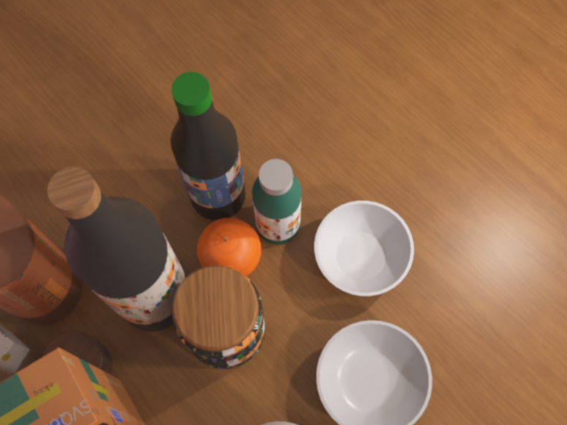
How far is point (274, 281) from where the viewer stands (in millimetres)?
750

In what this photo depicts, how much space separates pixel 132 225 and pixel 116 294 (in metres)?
0.071

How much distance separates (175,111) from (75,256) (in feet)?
1.022

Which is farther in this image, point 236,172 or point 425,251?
point 425,251

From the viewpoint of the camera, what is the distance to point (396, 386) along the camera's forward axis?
71.0 centimetres

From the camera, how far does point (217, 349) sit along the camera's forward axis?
2.031 feet

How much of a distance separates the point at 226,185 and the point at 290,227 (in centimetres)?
7.9

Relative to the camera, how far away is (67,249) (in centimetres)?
55.6

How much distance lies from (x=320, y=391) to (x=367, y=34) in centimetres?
41.6

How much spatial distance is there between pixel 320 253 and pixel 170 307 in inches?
6.33

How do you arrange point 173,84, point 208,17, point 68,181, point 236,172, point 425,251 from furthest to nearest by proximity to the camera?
point 208,17
point 425,251
point 236,172
point 173,84
point 68,181

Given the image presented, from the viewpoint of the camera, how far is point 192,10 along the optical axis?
86.1 cm

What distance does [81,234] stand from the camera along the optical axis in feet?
1.663

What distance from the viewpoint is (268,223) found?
702 mm

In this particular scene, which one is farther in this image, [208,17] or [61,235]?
[208,17]

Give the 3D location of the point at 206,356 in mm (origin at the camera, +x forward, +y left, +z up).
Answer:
(644, 69, -128)

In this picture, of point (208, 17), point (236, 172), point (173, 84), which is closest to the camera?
point (173, 84)

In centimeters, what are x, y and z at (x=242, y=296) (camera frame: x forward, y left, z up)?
(63.1, 3.6, -7.3)

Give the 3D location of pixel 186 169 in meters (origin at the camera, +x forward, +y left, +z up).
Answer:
(0.651, 0.087, 0.039)

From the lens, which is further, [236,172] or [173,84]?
[236,172]

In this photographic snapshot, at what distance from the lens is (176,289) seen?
0.666 m

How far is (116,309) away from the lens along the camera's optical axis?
25.40 inches

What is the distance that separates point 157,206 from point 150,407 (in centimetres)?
21.0
